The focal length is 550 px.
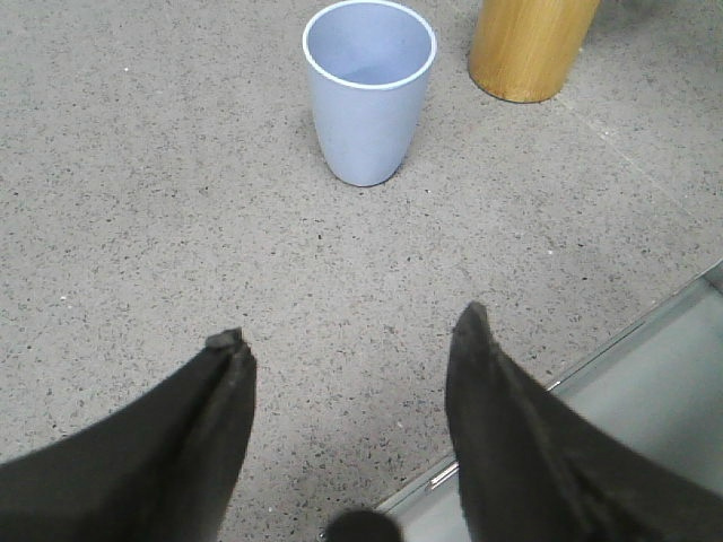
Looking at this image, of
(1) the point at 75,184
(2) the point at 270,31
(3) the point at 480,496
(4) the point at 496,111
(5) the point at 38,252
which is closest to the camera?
(3) the point at 480,496

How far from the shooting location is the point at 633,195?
0.404 meters

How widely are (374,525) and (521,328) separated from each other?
0.294m

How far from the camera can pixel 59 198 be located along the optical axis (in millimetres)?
386

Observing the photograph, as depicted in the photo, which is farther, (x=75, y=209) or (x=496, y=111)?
(x=496, y=111)

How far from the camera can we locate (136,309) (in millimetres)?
344

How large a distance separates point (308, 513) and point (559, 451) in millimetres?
243

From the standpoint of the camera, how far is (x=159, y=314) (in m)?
0.342

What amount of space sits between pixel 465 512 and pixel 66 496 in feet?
0.238

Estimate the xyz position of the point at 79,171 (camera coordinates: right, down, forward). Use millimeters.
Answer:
(-202, -54, 400)

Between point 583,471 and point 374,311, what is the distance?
278mm

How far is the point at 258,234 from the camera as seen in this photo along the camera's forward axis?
0.376 metres

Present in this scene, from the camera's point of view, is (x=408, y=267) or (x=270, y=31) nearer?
(x=408, y=267)

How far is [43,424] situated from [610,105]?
1.495 ft

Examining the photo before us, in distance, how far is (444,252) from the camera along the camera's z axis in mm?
373

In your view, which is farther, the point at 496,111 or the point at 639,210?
the point at 496,111

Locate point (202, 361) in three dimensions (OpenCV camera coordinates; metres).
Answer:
(-0.028, 0.020, 0.098)

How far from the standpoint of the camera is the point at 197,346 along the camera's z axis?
33.2 centimetres

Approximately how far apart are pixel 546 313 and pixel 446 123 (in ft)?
0.559

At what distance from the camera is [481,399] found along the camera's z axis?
10.3 centimetres

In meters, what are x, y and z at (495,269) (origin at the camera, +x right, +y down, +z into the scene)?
(0.088, 0.015, 0.367)

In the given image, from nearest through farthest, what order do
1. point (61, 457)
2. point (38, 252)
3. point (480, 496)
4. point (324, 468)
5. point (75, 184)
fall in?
point (61, 457) → point (480, 496) → point (324, 468) → point (38, 252) → point (75, 184)

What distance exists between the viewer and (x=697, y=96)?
46.2 cm
